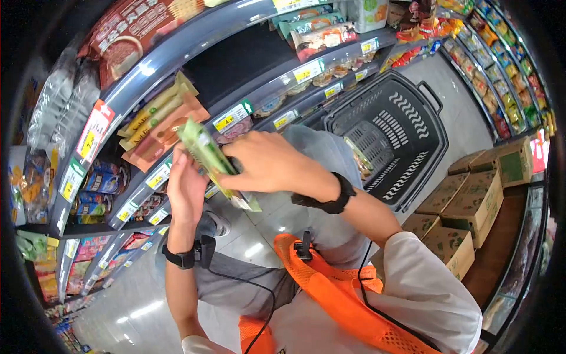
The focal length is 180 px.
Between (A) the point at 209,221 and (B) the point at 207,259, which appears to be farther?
(A) the point at 209,221

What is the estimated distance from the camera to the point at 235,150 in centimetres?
24.6

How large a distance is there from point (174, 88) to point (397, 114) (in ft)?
2.69

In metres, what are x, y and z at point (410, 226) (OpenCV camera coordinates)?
(0.618, 0.246, 0.719)

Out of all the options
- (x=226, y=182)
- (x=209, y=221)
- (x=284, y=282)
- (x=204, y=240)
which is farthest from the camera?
(x=209, y=221)

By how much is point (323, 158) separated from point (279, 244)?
34.6 centimetres

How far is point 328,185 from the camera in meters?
0.25

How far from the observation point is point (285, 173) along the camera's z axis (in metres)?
0.24

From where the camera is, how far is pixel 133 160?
0.897 ft

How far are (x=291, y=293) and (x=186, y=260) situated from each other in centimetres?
28.8

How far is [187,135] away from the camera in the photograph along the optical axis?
0.723 ft

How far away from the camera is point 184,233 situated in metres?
0.25

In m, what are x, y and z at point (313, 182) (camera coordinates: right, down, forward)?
(0.037, 0.008, 0.242)

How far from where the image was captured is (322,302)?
0.27 m

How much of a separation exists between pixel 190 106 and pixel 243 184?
0.673 feet

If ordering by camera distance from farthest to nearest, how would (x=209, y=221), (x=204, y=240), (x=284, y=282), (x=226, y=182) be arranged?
(x=209, y=221) > (x=284, y=282) > (x=204, y=240) > (x=226, y=182)

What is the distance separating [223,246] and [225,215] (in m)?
0.15

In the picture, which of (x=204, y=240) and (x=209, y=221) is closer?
(x=204, y=240)

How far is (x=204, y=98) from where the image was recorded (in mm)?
356

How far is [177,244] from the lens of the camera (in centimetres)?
24.8

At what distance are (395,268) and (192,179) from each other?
0.37 metres

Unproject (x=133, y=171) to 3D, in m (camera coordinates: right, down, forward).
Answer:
(-0.374, -0.012, 0.328)
